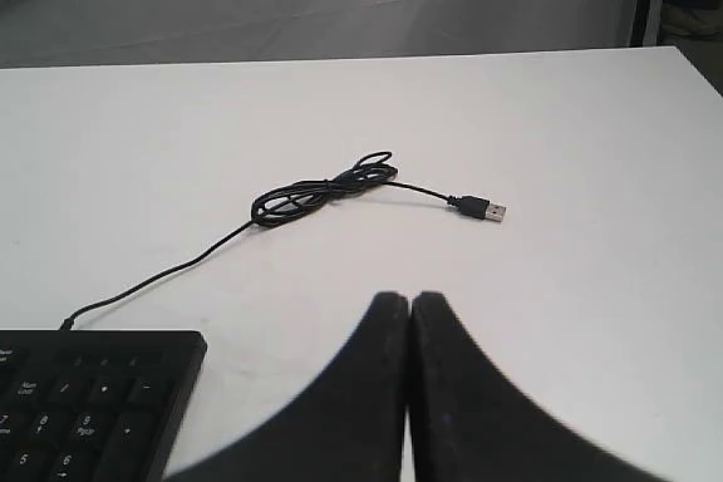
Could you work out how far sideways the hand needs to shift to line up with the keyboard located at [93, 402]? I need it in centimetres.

left by 13.9

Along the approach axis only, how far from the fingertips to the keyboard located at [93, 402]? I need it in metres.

0.133

